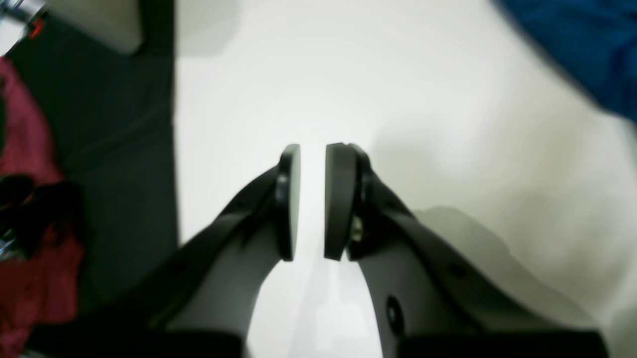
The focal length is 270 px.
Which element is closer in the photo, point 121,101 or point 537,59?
point 537,59

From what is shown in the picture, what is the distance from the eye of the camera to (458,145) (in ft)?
0.55

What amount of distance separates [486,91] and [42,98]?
671mm

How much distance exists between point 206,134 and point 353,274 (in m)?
0.20

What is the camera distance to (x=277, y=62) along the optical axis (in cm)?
24.8

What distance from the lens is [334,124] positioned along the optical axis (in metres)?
0.21

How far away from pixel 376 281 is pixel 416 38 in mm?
179

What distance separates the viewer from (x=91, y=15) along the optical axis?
0.938ft

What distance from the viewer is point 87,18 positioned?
28.8cm

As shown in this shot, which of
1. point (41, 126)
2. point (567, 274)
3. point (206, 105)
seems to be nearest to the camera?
point (567, 274)

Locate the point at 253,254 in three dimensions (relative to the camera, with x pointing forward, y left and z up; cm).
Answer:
(8.2, 2.1, -2.2)

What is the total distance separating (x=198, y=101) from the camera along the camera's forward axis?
0.28 metres

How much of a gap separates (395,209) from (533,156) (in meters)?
0.12

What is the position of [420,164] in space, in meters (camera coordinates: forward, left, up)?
(0.174, -0.062, 0.011)

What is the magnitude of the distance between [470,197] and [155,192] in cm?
28.8

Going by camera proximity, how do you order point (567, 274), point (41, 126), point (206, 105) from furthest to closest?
point (41, 126)
point (206, 105)
point (567, 274)

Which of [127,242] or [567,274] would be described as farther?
[127,242]

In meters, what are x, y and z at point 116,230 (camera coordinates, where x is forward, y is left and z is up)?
(0.294, 0.228, -0.053)

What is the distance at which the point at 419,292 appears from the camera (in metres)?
0.06

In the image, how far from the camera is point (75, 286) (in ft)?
0.99

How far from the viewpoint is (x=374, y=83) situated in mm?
201

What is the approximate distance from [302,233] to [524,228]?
136 millimetres

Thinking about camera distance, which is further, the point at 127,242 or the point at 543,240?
the point at 127,242
